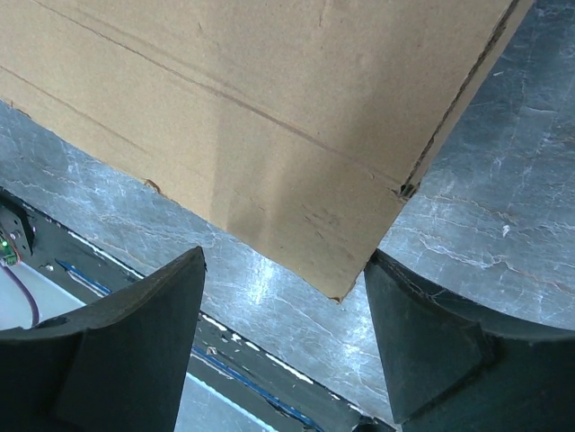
### which is deeper the surface at (440, 43) or the surface at (554, 40)
surface at (554, 40)

### Check whether the distance from the camera to the surface at (336, 75) exceeds 5 cm. Write 1 for yes and 0 for no.
1

### Need to know how much deeper the surface at (42, 274) is than the surface at (484, 405). Measure in centimeters.
37.9

